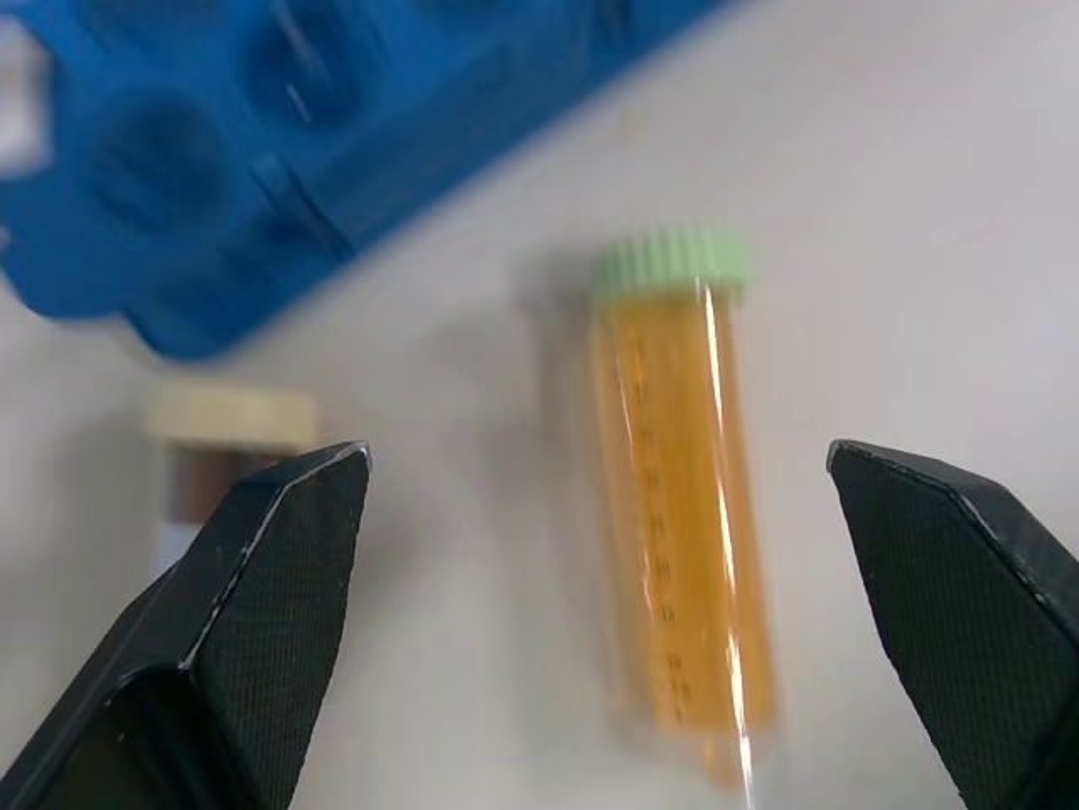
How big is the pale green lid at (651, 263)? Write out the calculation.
Actual size ≈ 3.2 cm
Edge pixels: (596, 266), (747, 258)
Apparent size = √((747 − 596)² + (266 − 258)²) = 151 px
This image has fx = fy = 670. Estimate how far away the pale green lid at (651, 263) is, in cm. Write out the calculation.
Depth = focal length × actual size / apparent size = 670 × 3.2 / 151 = 14.2 cm
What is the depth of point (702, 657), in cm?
14.0
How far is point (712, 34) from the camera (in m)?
0.168
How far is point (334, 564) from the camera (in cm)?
8.6
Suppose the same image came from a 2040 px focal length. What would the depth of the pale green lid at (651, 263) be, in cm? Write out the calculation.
Depth = focal length × actual size / apparent size = 2040 × 3.2 / 151 = 43.2 cm
